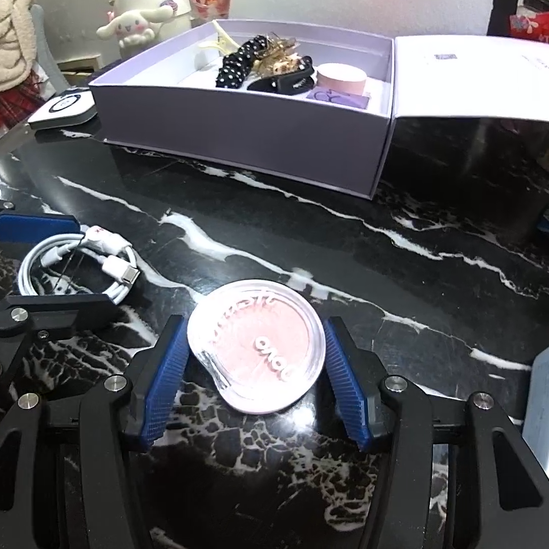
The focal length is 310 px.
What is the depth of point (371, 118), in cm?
14.4
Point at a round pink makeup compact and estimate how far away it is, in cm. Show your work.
Location: (255, 334)
Endpoints: (211, 375), (312, 307)
Size in the image = sqrt((312 - 211)**2 + (375 - 307)**2) = 122 px
Physical size ~ 4.8 cm
Distance = focal length * physical size / size in the image = 310 * 4.8 / 122 = 12.2 cm
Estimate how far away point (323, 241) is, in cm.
16.5
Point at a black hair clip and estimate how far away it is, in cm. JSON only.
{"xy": [300, 81], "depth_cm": 26.7}
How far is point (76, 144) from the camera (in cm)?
24.7
